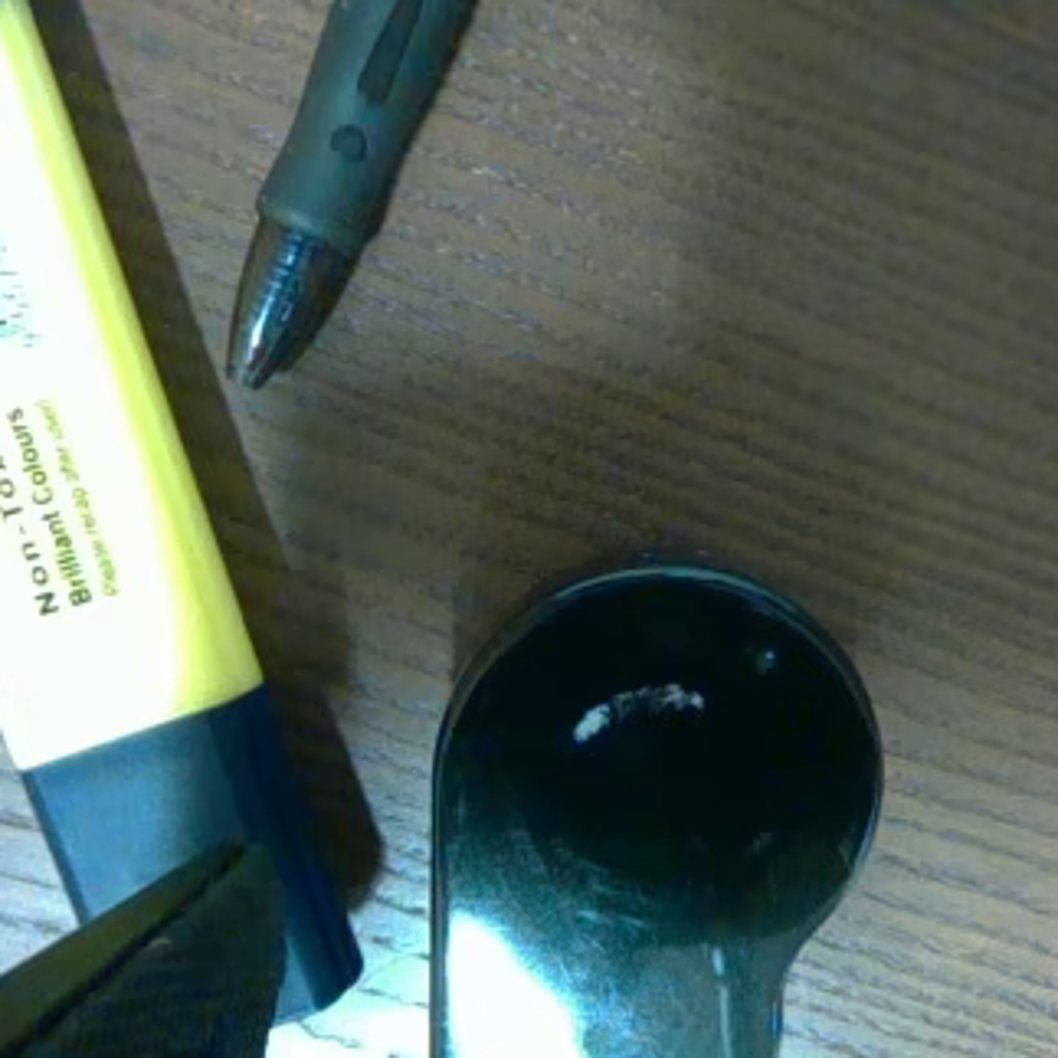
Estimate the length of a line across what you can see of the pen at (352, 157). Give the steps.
Physical size ≈ 1.0 cm
Edges: (291, 131), (393, 175)
Size in the image = √((393 - 291)² + (175 - 131)²) = 111 px
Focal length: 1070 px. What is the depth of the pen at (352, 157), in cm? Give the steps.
Distance = focal length · physical size / size in the image = 1070 · 1.0 / 111 = 9.6 cm
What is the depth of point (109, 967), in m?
0.07
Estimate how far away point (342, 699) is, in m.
0.12
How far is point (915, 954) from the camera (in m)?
0.13
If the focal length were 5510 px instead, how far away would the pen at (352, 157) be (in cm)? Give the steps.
Distance = focal length · physical size / size in the image = 5510 · 1.0 / 111 = 49.6 cm
